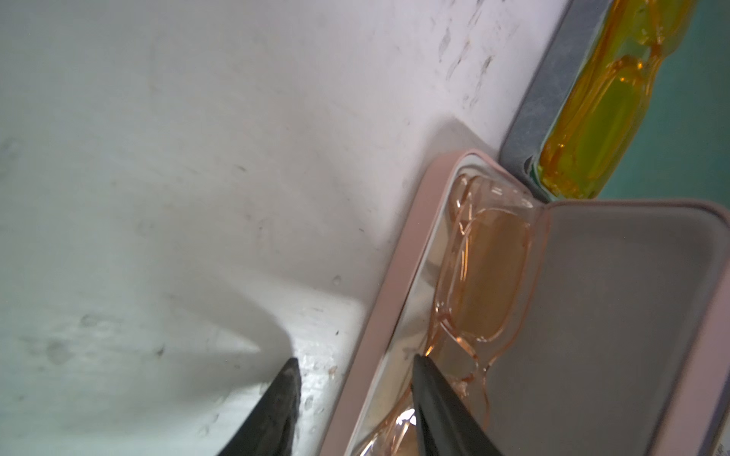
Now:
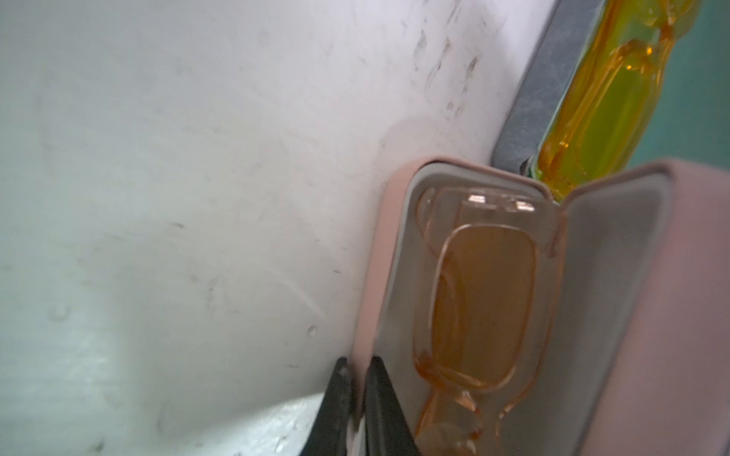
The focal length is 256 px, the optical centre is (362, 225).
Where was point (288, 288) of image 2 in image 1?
[321, 238]
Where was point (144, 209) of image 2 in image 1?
[217, 151]
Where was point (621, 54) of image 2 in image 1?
[614, 67]
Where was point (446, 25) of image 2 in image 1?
[467, 26]
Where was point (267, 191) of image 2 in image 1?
[312, 150]
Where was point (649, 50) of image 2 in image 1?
[640, 65]
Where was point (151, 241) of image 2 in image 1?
[220, 178]
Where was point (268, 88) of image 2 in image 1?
[322, 62]
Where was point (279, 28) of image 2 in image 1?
[334, 14]
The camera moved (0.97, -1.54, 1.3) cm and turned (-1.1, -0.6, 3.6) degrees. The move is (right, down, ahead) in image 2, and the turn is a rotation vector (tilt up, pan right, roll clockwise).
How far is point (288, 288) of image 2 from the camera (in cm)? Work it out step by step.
Match in image 1: (321, 238)
Lens distortion: small
With the camera's turn undone = (321, 238) rotated by (1.1, 0.6, -3.6) degrees = (325, 236)
Disparity in y = 236 - 288 = -52 px
Pixels from centre = 236 - 225 = 11 px
Depth = (focal length * move down - pixels from centre * move ahead) / disparity = (256 * (-1.54) - 11 * 1.3) / (-52) = (-394.24 - 14.3) / (-52) = -408.54 / (-52) = 7.9 cm
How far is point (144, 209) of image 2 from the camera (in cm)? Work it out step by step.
Match in image 1: (217, 151)
Lens distortion: small
With the camera's turn undone = (217, 151) rotated by (1.1, 0.6, -3.6) degrees = (215, 155)
Disparity in x = 215 - 144 = 71 px
Pixels from centre = 215 - 362 = -147 px
Depth = (focal length * move right - pixels from centre * move ahead) / disparity = (256 * 0.97 - (-147) * 1.3) / 71 = (248.32 - (-191.1)) / 71 = 439.42 / 71 = 6.2 cm
